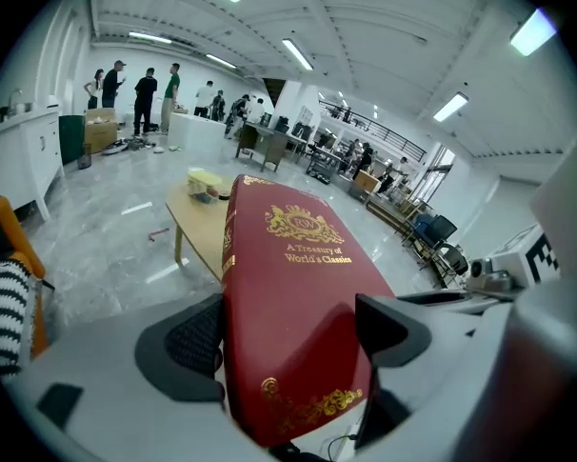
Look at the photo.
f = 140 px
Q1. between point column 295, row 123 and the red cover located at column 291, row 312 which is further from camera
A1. Between point column 295, row 123 and the red cover located at column 291, row 312, the more distant from the lens is point column 295, row 123.

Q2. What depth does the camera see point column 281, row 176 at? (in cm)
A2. Along the camera's viewing axis, point column 281, row 176 is 265.0 cm out.

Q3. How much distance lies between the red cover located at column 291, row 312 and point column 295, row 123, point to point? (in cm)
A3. A straight line from the red cover located at column 291, row 312 to point column 295, row 123 would be 535.3 cm long.

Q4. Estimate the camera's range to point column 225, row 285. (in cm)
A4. Looking through the camera, point column 225, row 285 is about 9.8 cm away.

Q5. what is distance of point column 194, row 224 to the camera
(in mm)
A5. The distance between the lens and point column 194, row 224 is 378 mm.

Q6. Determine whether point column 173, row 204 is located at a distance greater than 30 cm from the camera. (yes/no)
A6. Yes

